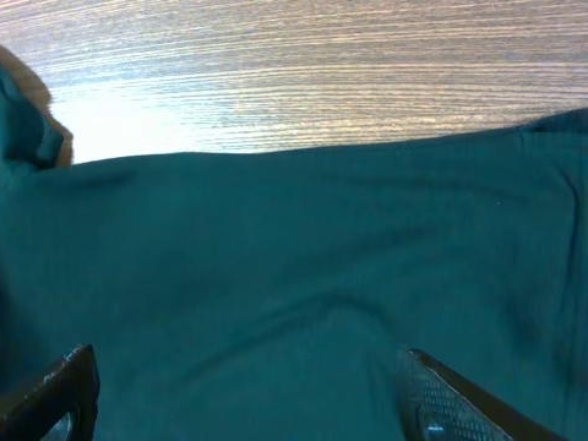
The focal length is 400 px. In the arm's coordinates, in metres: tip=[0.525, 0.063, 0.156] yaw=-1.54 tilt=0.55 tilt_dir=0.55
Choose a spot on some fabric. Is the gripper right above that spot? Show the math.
Fabric: pixel (246, 271)
Going straight down, the gripper lands at: (329, 285)
Gap right in the image: about -0.056 m
Gap up in the image: about 0.007 m
Image right, in the arm's axes = (cos(yaw), sin(yaw)) = (cos(-1.54), sin(-1.54)) = (0.031, -1.000)
Image up, in the arm's axes = (-sin(yaw), cos(yaw)) = (1.000, 0.031)
Move = gap right * image right + gap up * image up = -0.056 * (0.031, -1.000) + 0.007 * (1.000, 0.031) = (0.005, 0.056) m
Target = tip + move = (0.525, 0.063) + (0.005, 0.056) = (0.530, 0.119) m
Length of the move = sqrt(0.005^2 + 0.056^2) = 0.056 m
Lined up (within 0.02 m)? 0.056 >= 0.02, so no
